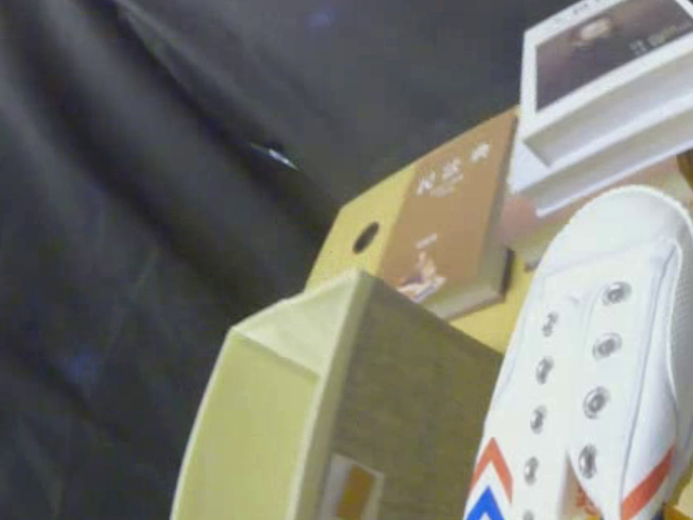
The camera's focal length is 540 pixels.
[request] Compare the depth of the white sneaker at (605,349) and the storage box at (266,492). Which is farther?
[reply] The storage box is further.
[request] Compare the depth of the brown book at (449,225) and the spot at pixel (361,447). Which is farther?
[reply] The brown book at (449,225) is further.
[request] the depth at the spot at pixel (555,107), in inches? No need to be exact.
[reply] Estimated at 15 in.
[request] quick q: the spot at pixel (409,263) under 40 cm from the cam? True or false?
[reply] false
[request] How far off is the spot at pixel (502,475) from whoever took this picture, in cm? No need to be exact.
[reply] 15 cm.
